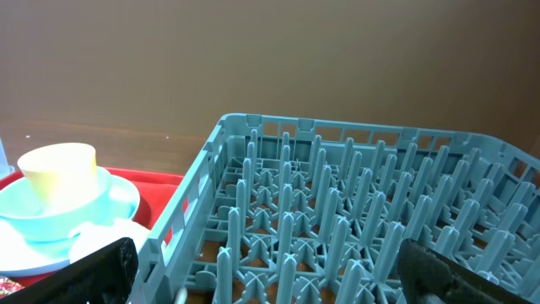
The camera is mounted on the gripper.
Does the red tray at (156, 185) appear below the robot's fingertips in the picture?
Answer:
No
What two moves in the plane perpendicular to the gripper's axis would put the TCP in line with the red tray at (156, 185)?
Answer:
Left by 18.2 centimetres; down by 16.3 centimetres
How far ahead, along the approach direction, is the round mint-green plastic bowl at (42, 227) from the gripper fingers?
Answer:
15.9 centimetres
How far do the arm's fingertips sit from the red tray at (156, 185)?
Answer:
39.3 centimetres
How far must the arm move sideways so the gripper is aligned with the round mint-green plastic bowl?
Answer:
Left by 24.5 centimetres
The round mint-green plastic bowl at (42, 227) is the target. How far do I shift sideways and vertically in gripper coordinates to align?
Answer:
Left by 24.5 centimetres; down by 12.6 centimetres
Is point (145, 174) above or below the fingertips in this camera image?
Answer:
Above
